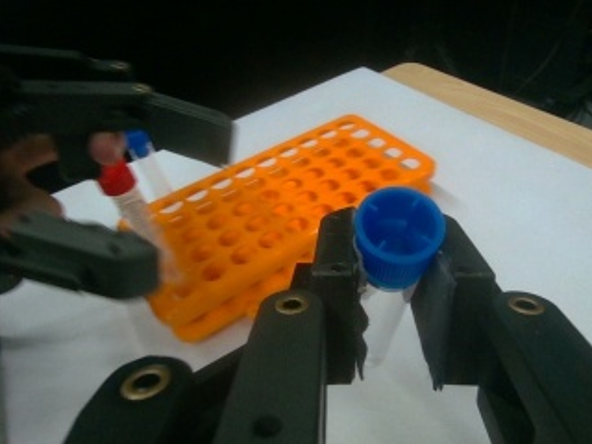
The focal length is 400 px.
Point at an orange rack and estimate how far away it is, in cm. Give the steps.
Location: (324, 185)
Endpoints: (181, 269), (418, 150)
Span in pixels = sqrt((418 - 181)**2 + (269 - 150)**2) = 265 px
True span ~ 21.3 cm
Depth = focal length * true span / span in pixels = 400 * 21.3 / 265 = 32.2 cm
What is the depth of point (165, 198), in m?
0.331
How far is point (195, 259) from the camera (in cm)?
28.8
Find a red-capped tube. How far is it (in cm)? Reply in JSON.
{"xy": [121, 180], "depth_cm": 23.8}
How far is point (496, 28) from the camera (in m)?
1.388
